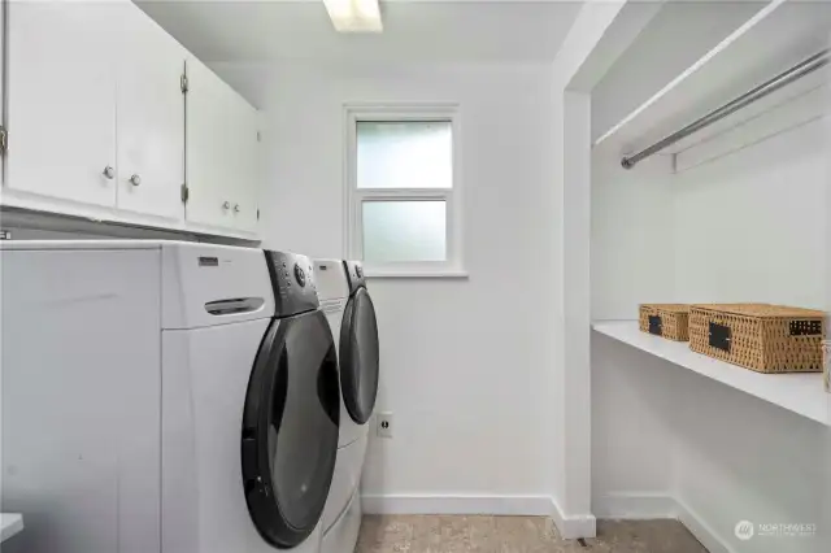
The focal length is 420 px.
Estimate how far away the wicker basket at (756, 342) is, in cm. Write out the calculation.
Opposite edges: (688, 332), (823, 339)
Real size ≈ 34.3 cm
Size in the image = √((823 − 688)² + (339 − 332)²) = 135 px
Depth = focal length × real size / size in the image = 420 × 34.3 / 135 = 106.7 cm
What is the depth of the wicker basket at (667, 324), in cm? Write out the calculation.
Opposite edges: (638, 321), (688, 321)
Real size ≈ 19.2 cm
Size in the image = 688 − 638 = 50 px
Depth = focal length × real size / size in the image = 420 × 19.2 / 50 = 161.3 cm
